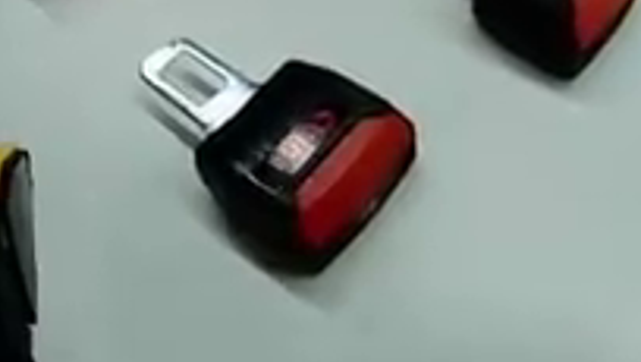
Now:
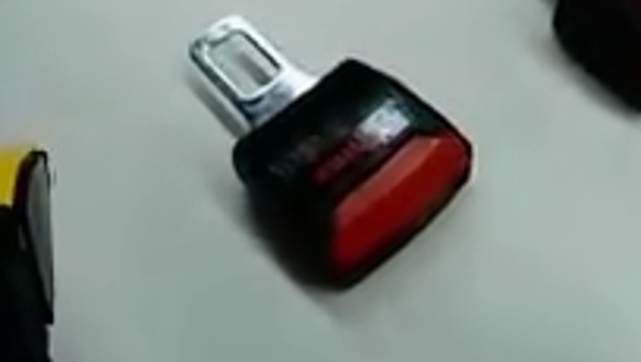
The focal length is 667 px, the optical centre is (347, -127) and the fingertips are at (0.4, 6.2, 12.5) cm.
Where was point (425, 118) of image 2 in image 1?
[370, 103]
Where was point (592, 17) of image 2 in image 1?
[505, 3]
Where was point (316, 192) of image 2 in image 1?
[277, 181]
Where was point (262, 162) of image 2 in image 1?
[223, 160]
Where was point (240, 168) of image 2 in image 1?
[202, 172]
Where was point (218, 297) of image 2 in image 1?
[190, 294]
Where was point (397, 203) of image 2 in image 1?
[354, 182]
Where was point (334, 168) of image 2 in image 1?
[291, 157]
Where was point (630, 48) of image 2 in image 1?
[544, 25]
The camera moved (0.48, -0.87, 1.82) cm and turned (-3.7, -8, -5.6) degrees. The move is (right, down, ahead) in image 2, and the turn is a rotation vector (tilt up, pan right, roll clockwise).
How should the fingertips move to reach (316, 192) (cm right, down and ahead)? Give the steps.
Match in image 1: (277, 181)
Lens distortion: significant, but it mostly cancels in the depth
Without the rotation = (277, 181) rotated by (3.7, 8, 5.6) degrees = (344, 125)
Disparity in y = 125 − 192 = -67 px
Pixels from centre = 125 − (-127) = 252 px
Depth = (focal length × move down − pixels from centre × move ahead) / disparity = (667 × (-0.87) − 252 × 1.82) / (-67) = (-580.29 − 458.64) / (-67) = -1038.93 / (-67) = 15.5 cm
Right of the camera ≈ -0.8 cm
Down from the camera ≈ 8.1 cm
Offset = (right, down, depth) − fingertips = (-0.8, 8.1, 15.5) − (0.4, 6.2, 12.5) = (-1.2, 1.9, 3.0) cm
Between the fingers? no
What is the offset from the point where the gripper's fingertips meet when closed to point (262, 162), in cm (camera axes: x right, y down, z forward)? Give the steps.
Match in image 1: (223, 160)
Lens distortion: significant, but it mostly cancels in the depth
Without the rotation = (223, 160) rotated by (3.7, 8, 5.6) degrees = (295, 97)
Disparity in y = 97 − 162 = -65 px
Pixels from centre = 97 − (-127) = 224 px
Depth = (focal length × move down − pixels from centre × move ahead) / disparity = (667 × (-0.87) − 224 × 1.82) / (-65) = (-580.29 − 407.68) / (-65) = -987.97 / (-65) = 15.2 cm
Right of the camera ≈ -2.1 cm
Down from the camera ≈ 7.1 cm
Offset = (right, down, depth) − fingertips = (-2.1, 7.1, 15.2) − (0.4, 6.2, 12.5) = (-2.5, 0.9, 2.7) cm
Between the fingers? no
